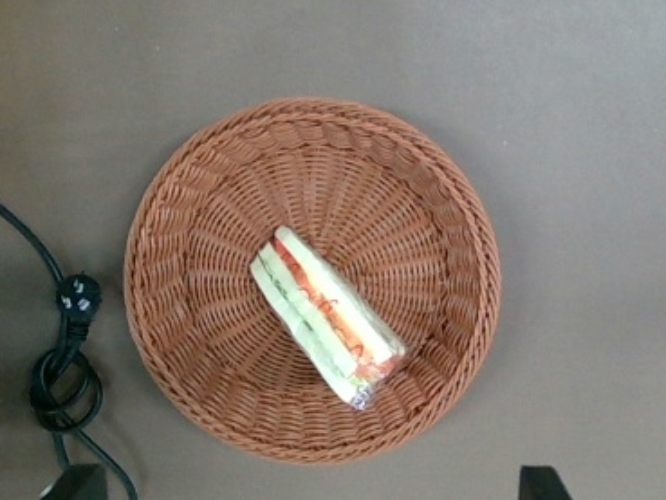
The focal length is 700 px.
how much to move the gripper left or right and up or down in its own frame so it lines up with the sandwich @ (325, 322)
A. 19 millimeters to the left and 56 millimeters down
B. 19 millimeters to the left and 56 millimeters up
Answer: A
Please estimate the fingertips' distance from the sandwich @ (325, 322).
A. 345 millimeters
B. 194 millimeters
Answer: A
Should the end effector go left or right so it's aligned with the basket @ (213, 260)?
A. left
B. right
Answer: A
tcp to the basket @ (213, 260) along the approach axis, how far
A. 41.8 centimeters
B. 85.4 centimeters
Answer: A
